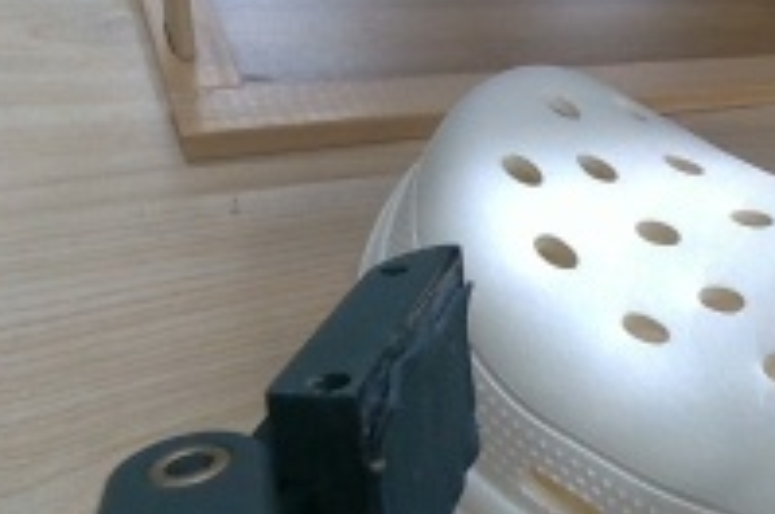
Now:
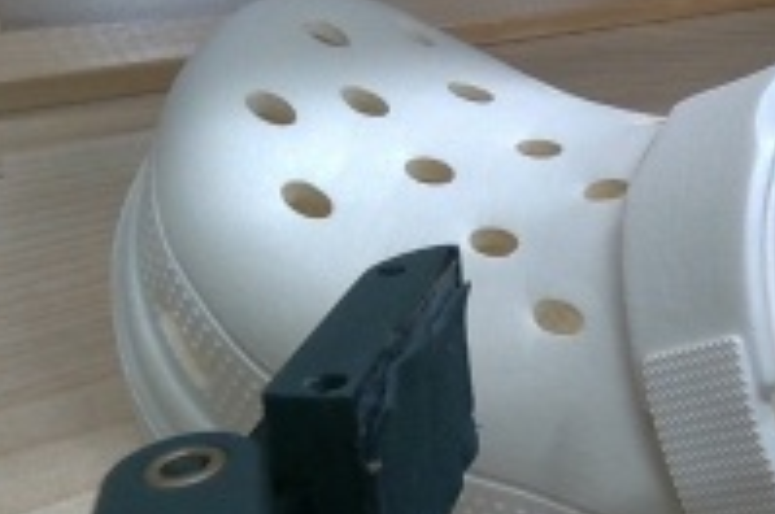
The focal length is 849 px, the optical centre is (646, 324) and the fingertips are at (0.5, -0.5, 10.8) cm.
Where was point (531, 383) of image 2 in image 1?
[763, 426]
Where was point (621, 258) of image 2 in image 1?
out of view
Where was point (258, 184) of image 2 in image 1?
[515, 236]
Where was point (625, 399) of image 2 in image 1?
out of view
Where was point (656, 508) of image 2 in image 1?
out of view
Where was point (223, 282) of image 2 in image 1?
[485, 318]
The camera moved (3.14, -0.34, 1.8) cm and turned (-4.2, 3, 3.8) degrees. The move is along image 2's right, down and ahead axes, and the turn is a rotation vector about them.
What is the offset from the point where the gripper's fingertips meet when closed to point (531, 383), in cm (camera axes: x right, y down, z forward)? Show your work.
Match in image 1: (763, 426)
Lens distortion: small
With the camera's turn undone = (763, 426) rotated by (4.2, -3, -3.8) degrees = (722, 357)
Disparity in x = 722 − 531 = 191 px
Pixels from centre = 722 − 646 = 76 px
Depth = (focal length × move right − pixels from centre × move ahead) / disparity = (849 × 3.14 − 76 × 1.8) / 191 = (2665.86 − 136.8) / 191 = 2529.06 / 191 = 13.2 cm
Right of the camera = (x − centre x) × depth / focal length = (531 − 646) × 13.2 / 849 = -1.8 cm
Down from the camera = (y − centre y) × depth / focal length = (383 − 324) × 13.2 / 849 = 0.9 cm
Offset = (right, down, depth) − fingertips = (-1.8, 0.9, 13.2) − (0.5, -0.5, 10.8) = (-2.3, 1.4, 2.4) cm
Would closing now pinch that exact spot? no
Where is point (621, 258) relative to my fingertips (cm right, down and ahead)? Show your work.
Match in image 1: out of view, so can't triangulate
Depth ≈ 13.0 cm
Right of the camera = (x − centre x) × depth / focal length = (621 − 646) × 13.0 / 849 = -0.4 cm
Down from the camera = (y − centre y) × depth / focal length = (258 − 324) × 13.0 / 849 = -1.0 cm
Offset = (right, down, depth) − fingertips = (-0.4, -1.0, 13.0) − (0.5, -0.5, 10.8) = (-0.9, -0.5, 2.2) cm
Would closing now pinch that exact spot? no
